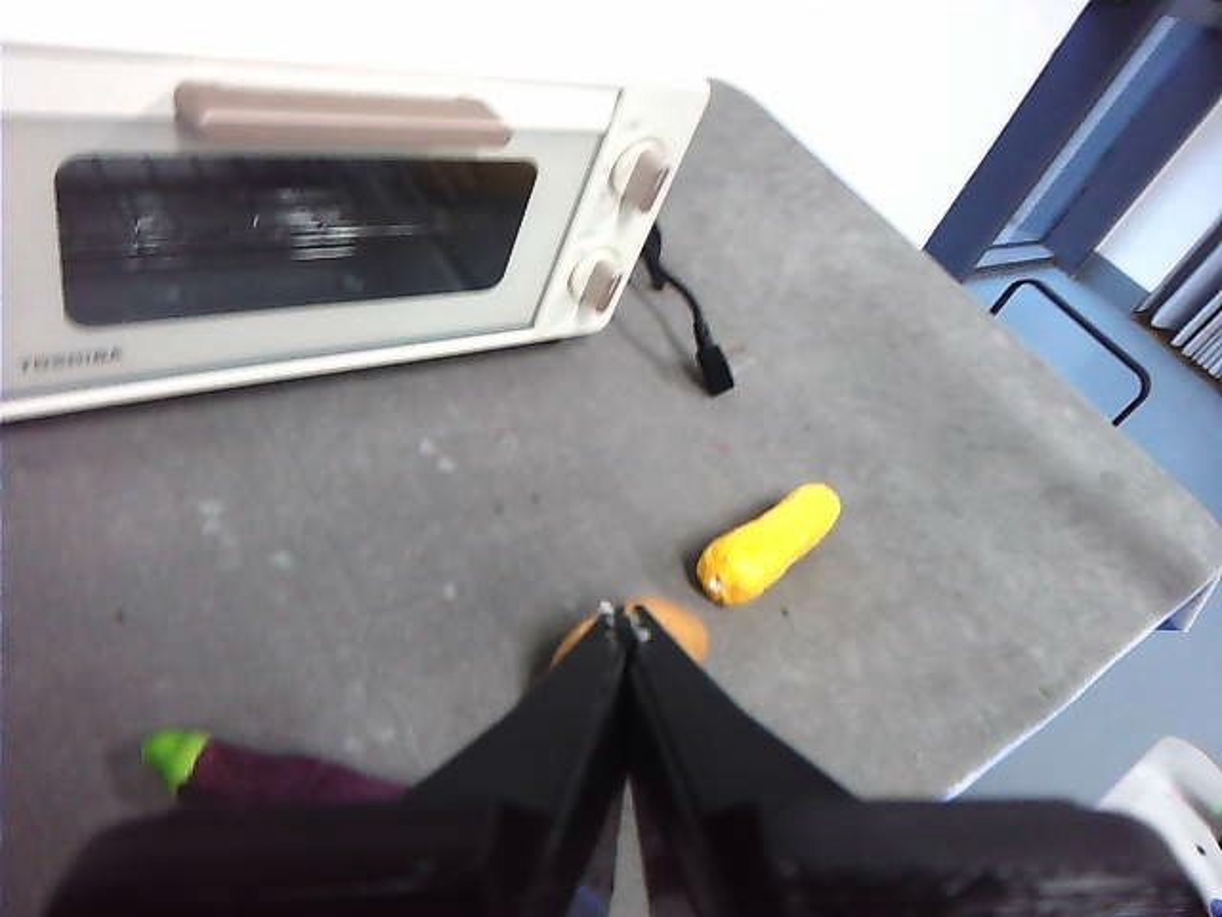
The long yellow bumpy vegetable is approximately 0.03 m in width.
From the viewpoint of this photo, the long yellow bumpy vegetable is 0.50 m away.
